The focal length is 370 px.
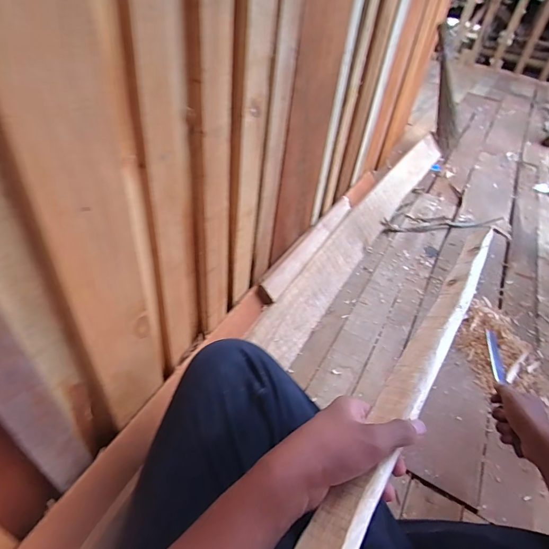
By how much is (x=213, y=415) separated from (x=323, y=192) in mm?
718

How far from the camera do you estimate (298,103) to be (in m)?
0.663

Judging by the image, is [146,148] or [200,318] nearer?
[146,148]

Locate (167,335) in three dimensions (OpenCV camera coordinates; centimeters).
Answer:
(-16.9, 9.5, 58.1)

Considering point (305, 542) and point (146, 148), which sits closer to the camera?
point (305, 542)

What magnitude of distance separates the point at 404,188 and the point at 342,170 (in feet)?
1.211

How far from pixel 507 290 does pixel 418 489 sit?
68.9 cm

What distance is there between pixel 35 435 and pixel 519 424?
646mm

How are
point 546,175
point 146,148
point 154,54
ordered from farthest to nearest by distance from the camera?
point 546,175 > point 146,148 > point 154,54

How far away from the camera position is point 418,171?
4.759 feet

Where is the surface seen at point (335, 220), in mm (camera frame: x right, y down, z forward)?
(178, -156, 1073)

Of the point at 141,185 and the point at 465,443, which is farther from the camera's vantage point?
the point at 465,443

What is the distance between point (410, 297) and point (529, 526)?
53.1cm

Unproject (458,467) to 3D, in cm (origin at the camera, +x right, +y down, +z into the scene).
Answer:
(33.5, 35.2, 67.5)

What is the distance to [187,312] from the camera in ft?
2.028

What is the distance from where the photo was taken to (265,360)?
1.661 ft

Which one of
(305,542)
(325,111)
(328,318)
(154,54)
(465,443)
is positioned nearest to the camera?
(305,542)

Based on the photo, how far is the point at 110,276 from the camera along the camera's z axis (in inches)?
15.85

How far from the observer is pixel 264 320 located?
2.517 ft

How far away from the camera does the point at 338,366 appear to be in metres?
0.809

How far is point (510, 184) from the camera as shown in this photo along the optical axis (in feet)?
5.328

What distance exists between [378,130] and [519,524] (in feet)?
3.801

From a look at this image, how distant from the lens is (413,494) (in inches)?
24.96
